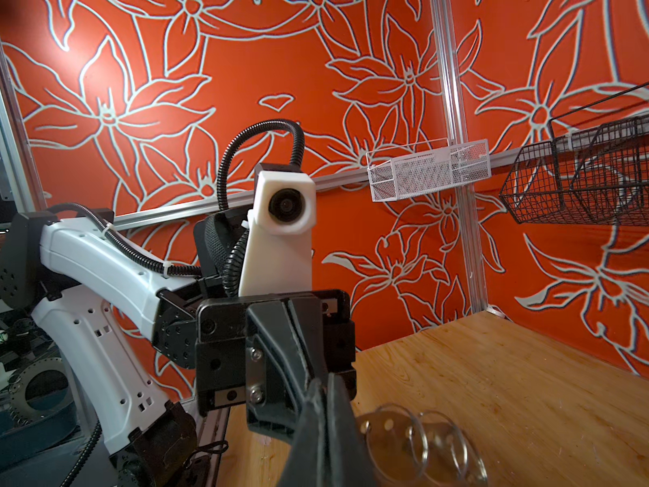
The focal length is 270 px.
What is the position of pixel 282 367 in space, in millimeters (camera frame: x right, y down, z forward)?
(-19, 53, 127)

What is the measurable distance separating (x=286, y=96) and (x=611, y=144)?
64.7 cm

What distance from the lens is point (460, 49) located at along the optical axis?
718mm

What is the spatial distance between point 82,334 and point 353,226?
0.57 metres

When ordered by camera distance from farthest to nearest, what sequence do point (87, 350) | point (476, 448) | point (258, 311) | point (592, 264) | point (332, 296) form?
point (592, 264) → point (476, 448) → point (87, 350) → point (332, 296) → point (258, 311)

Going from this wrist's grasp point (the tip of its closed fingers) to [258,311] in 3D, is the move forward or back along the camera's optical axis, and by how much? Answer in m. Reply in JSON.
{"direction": "forward", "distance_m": 0.059}

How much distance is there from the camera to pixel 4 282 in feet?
1.10

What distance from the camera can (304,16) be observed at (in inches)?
26.43

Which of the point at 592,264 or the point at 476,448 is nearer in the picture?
the point at 476,448

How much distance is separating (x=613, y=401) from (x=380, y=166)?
55.9 cm

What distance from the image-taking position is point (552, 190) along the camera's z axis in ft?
1.78

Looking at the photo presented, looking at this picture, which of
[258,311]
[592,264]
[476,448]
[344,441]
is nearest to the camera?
[344,441]

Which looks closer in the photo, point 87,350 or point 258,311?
point 258,311

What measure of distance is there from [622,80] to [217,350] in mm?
667

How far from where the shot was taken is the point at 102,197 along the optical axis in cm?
61.7

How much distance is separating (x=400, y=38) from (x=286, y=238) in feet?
2.62

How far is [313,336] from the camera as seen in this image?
0.14m

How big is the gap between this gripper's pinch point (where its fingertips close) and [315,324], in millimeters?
54

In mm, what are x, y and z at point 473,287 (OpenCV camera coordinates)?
(451, 122, 826)

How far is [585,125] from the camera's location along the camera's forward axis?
1.572 ft

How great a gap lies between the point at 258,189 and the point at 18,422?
3.134 ft

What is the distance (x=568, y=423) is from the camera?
0.41 meters

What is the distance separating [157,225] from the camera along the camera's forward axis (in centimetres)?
64.3

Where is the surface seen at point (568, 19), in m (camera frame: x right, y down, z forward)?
(0.438, -0.377, 0.473)

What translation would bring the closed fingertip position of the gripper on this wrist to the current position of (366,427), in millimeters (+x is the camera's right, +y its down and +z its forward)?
(71, 243, 373)

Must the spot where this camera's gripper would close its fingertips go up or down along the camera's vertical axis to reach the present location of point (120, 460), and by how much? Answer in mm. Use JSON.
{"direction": "down", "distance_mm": 191}

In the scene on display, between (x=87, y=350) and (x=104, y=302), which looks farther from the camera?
(x=104, y=302)
